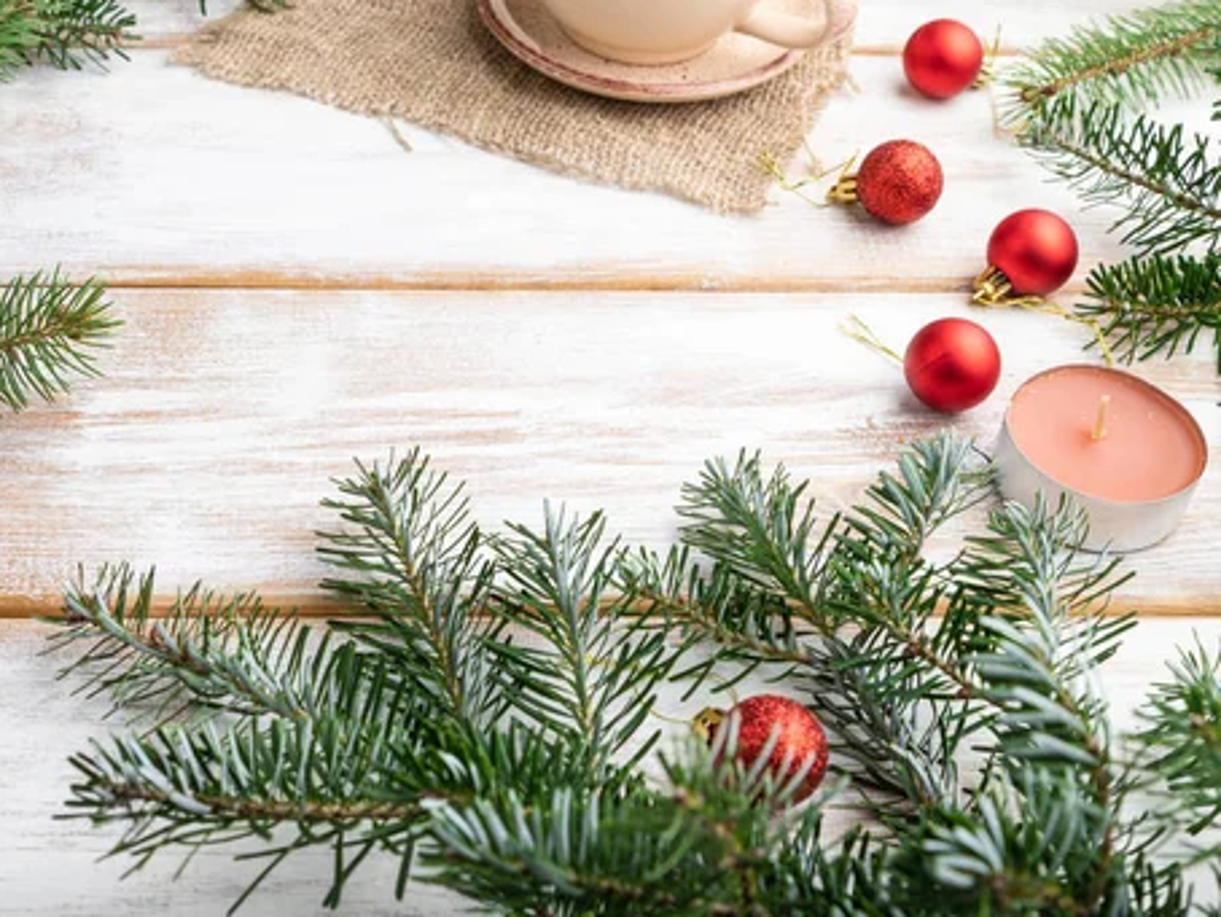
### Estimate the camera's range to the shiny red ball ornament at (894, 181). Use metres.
Approx. 0.80 metres.

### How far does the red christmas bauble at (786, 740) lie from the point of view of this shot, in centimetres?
Approx. 62 centimetres.

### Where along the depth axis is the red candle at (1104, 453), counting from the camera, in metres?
Approx. 0.70 metres.

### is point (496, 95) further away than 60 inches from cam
No.

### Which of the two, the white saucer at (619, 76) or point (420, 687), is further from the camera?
The white saucer at (619, 76).

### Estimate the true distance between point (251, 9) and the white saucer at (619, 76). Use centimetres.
Approx. 14 centimetres.

